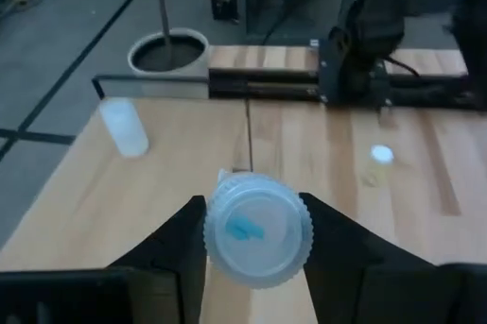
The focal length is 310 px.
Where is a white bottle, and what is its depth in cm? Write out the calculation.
Position in the image: (117, 108)
Edge pixels: (110, 133), (140, 120)
Size in pixels = √((140 − 110)² + (133 − 120)²) = 33 px
Physical size ≈ 3.3 cm
Distance from the camera = focal length × physical size / size in pixels = 310 × 3.3 / 33 = 31.0 cm
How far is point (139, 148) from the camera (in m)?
0.34
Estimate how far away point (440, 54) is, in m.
0.62
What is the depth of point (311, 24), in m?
2.17
